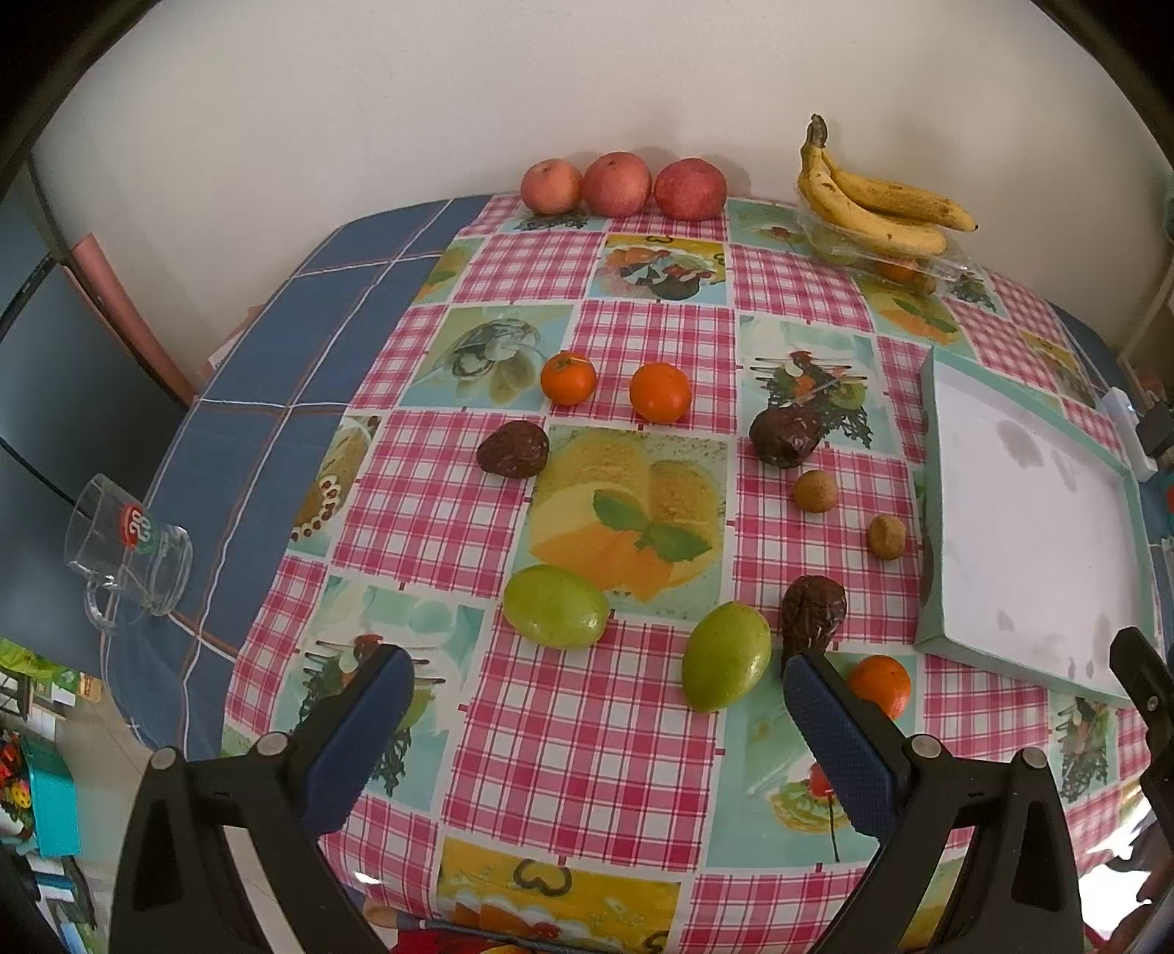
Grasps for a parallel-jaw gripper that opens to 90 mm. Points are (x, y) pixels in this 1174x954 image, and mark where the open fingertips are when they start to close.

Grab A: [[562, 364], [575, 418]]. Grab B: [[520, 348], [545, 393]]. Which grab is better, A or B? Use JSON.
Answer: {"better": "A", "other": "finger_hits_object"}

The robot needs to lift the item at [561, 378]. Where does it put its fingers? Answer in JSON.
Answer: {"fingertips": [[528, 398], [611, 382]]}

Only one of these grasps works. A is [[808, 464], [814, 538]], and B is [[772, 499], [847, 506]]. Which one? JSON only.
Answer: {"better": "B", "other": "blocked"}

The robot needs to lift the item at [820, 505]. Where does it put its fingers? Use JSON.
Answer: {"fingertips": [[779, 515], [841, 484]]}

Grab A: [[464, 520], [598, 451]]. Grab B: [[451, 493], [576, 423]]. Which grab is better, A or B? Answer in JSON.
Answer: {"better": "B", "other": "slips"}

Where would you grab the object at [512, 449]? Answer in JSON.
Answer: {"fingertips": [[514, 513], [525, 415]]}

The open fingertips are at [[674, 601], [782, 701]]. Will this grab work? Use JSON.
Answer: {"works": true}

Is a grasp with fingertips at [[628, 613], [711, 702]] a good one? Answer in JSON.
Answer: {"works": false, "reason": "finger_hits_object"}

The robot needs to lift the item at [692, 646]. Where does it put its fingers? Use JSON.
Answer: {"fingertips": [[673, 622], [764, 701]]}

